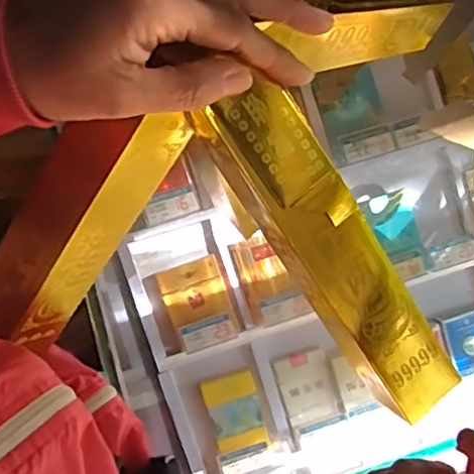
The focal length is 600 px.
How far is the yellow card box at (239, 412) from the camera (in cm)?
64.0
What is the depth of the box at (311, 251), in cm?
32.9
